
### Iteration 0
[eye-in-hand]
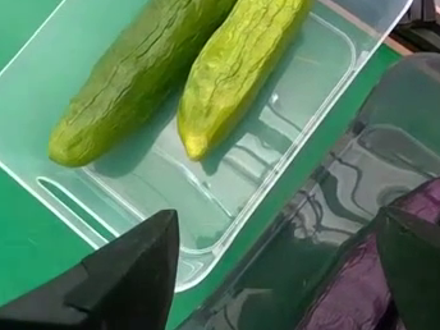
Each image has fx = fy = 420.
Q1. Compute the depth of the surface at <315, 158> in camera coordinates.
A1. About 0.260 m.

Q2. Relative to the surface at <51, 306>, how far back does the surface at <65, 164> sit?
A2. About 0.174 m.


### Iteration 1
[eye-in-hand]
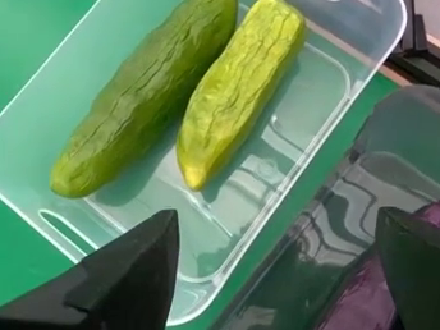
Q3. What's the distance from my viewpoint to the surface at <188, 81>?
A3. About 0.253 m.


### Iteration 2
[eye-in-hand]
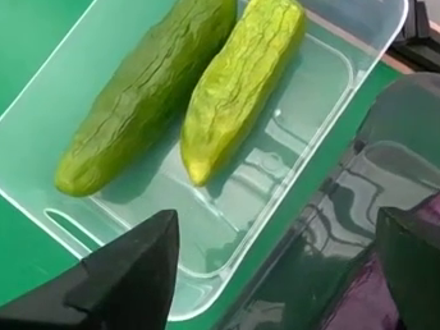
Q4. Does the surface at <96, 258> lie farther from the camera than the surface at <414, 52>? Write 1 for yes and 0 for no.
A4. 0


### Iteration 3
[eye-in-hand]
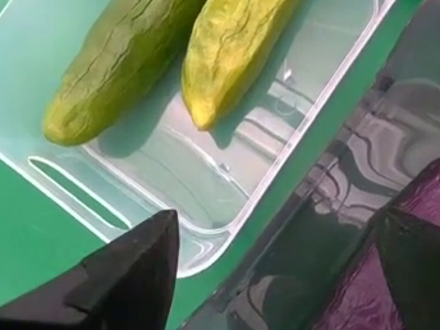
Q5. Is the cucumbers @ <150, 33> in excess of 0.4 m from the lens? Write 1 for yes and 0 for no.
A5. 0

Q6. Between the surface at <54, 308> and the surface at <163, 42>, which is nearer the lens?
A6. The surface at <54, 308>.

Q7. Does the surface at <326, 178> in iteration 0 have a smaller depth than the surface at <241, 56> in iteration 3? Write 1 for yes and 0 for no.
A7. 0

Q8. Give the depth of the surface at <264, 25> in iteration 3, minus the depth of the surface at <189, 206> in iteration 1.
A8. -0.073 m.

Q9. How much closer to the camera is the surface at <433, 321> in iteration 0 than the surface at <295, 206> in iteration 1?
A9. 0.185 m.

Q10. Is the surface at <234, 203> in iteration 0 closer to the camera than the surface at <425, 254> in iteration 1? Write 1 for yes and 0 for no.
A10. 0

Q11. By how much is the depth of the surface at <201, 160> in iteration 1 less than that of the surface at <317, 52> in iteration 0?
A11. 0.037 m.

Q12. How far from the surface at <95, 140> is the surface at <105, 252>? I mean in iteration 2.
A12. About 0.168 m.

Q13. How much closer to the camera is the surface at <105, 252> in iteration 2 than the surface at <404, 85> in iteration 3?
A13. 0.140 m.

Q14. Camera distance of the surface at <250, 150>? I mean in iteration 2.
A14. About 0.272 m.

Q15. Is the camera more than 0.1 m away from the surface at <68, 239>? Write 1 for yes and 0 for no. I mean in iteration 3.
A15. 1

